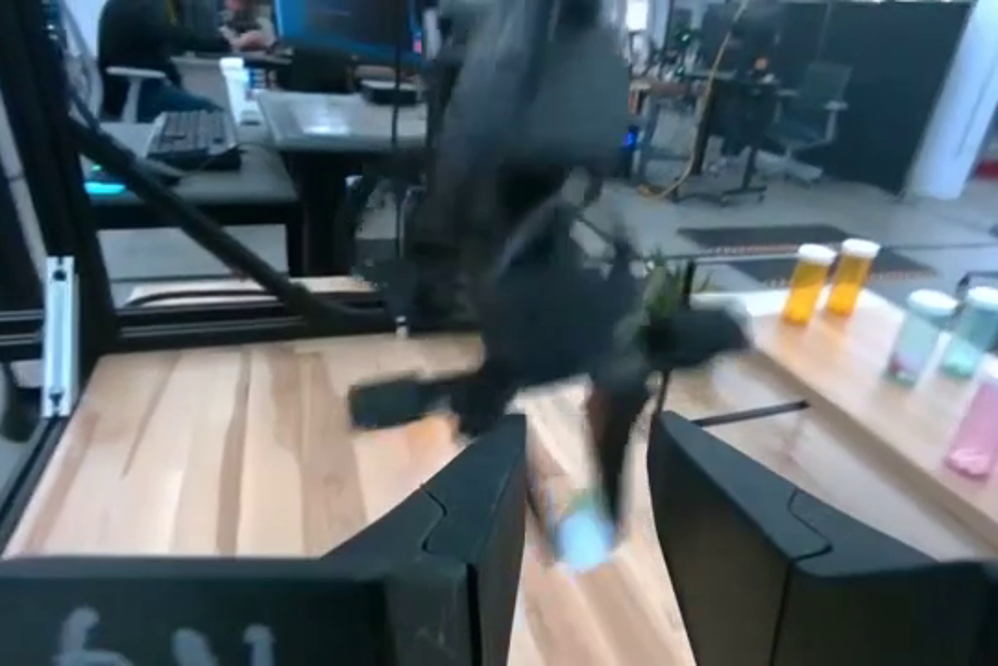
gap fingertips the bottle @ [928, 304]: 15.6 in
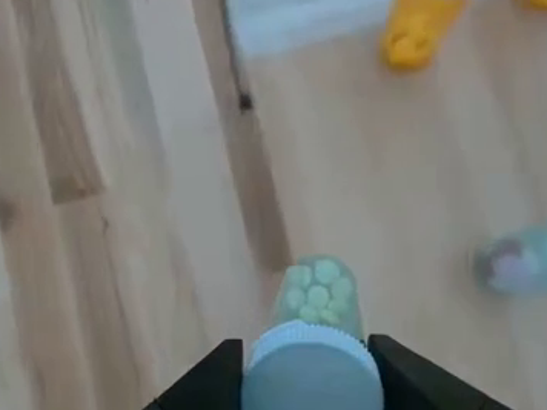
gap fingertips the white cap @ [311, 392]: 0.9 in
